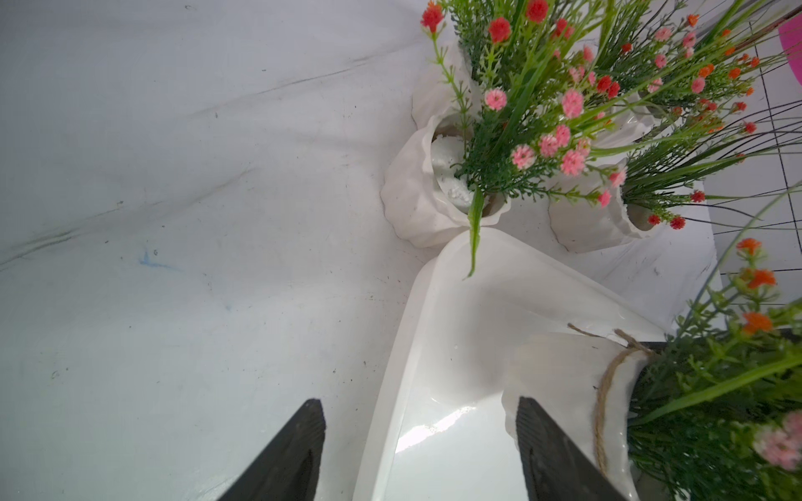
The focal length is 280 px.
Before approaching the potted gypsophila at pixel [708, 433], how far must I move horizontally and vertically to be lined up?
Right by 12.6 cm, down by 3.1 cm
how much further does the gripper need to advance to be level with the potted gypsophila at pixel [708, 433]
1.1 cm
